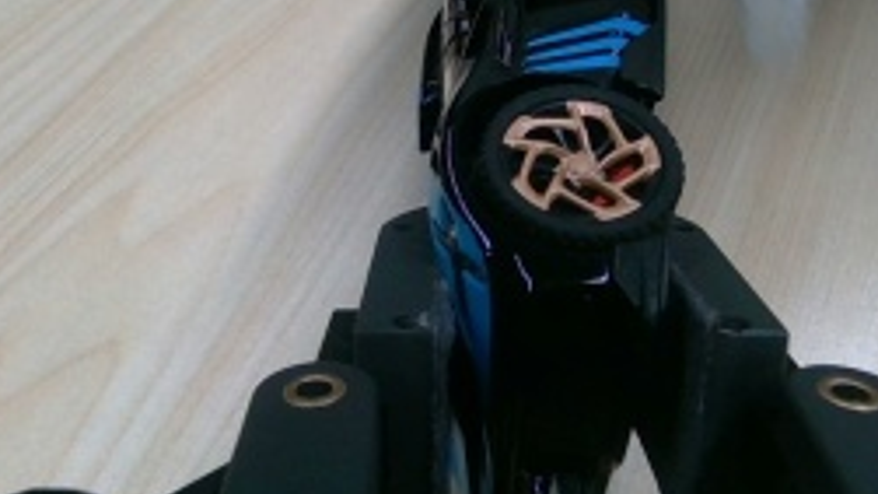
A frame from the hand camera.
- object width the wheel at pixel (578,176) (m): 0.020
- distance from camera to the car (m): 0.075
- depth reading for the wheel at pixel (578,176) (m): 0.074
